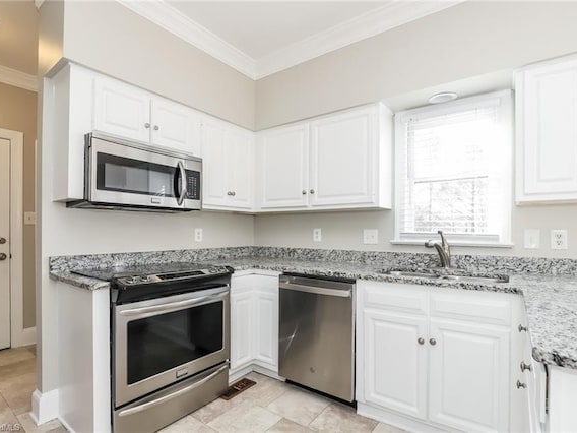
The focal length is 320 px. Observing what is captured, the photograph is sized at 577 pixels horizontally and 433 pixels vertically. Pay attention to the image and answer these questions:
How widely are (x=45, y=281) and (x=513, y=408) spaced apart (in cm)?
276

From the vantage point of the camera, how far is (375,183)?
2.38 m

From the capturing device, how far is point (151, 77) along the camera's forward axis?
2340mm

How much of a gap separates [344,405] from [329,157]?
1810 millimetres

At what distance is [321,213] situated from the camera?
2.98m

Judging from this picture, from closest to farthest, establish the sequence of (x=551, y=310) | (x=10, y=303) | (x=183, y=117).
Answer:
(x=551, y=310) < (x=183, y=117) < (x=10, y=303)

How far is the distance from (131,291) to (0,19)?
2.49 m

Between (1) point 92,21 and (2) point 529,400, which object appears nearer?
(2) point 529,400

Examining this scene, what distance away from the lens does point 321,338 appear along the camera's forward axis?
7.23 feet

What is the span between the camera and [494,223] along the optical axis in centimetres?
219

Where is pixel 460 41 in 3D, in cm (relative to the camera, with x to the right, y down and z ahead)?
(111, -113, 204)

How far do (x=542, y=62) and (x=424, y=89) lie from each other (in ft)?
2.15

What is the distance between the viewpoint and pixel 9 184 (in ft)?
11.0

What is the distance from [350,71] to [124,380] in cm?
256

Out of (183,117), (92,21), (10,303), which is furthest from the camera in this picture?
(10,303)

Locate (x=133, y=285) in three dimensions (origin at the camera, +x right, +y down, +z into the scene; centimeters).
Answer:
(-82, 37, 177)

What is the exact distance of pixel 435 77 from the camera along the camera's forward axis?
2130 millimetres

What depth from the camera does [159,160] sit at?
224cm

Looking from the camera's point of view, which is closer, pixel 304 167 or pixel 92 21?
pixel 92 21

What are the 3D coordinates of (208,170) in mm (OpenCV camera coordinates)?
(-655, -382, 2710)

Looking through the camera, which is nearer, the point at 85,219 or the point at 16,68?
the point at 85,219

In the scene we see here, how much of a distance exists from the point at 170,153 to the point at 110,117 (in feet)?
1.35

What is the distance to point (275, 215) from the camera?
11.0 feet
